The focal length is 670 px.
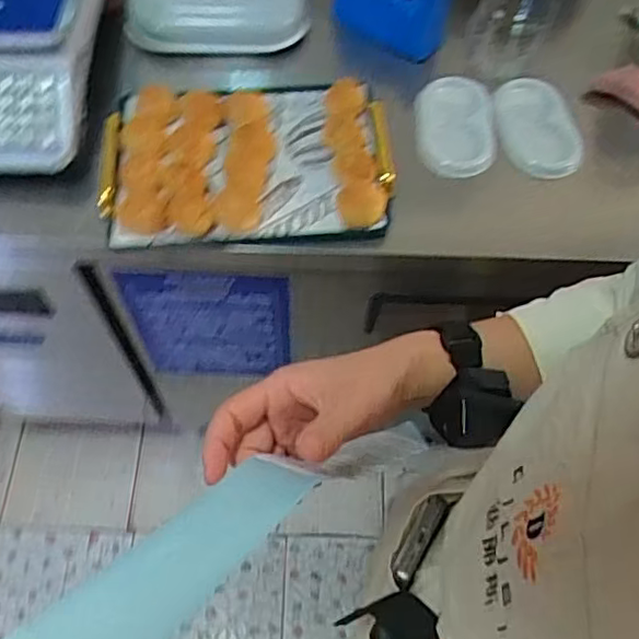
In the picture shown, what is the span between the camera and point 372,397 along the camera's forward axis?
38.9cm

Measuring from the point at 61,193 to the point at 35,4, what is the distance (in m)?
0.307

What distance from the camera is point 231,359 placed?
0.965 metres

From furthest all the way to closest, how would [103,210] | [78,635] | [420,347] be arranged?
[103,210], [420,347], [78,635]

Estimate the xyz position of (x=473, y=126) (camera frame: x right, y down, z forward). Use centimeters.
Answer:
(18.1, -22.7, 78.8)

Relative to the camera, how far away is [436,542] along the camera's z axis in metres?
0.512

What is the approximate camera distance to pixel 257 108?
783mm

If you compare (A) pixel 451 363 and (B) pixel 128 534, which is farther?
(B) pixel 128 534

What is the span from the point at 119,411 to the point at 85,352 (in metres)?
0.257

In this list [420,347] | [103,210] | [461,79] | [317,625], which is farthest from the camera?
[317,625]

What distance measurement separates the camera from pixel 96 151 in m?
0.732

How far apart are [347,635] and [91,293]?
79.2 cm

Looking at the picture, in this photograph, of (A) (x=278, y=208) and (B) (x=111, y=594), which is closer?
(B) (x=111, y=594)

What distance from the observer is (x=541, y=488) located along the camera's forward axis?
0.333 m

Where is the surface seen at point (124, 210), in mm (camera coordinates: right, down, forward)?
(-202, -112, 692)

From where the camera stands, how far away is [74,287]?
0.806 m

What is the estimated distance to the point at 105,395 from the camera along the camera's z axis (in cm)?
110.9

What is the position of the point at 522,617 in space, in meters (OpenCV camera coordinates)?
(0.093, 0.136, 0.306)

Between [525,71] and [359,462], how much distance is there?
56.9 cm

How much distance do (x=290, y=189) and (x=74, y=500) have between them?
898 millimetres

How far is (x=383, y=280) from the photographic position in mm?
757

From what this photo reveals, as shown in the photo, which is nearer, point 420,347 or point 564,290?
point 420,347

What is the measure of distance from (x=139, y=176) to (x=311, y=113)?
0.711 feet
